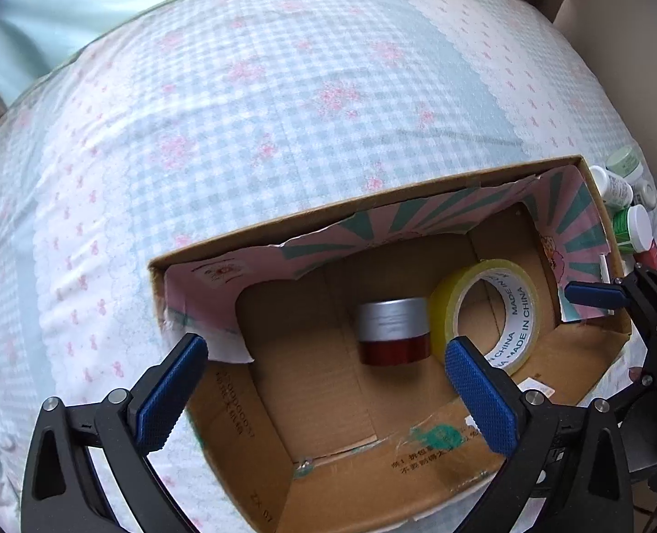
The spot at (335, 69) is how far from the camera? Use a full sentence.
In this image, the depth of the spot at (335, 69) is roughly 248 millimetres.
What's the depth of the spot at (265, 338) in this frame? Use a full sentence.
Measured from the camera, the spot at (265, 338) is 204 millimetres away.
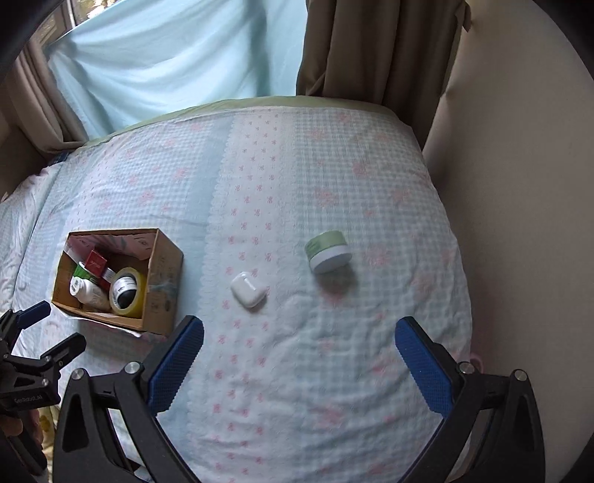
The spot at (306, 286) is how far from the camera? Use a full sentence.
In this image, the depth of the spot at (306, 286) is roughly 382 millimetres.
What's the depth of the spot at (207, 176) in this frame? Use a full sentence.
Measured from the camera, the spot at (207, 176) is 481 millimetres away.
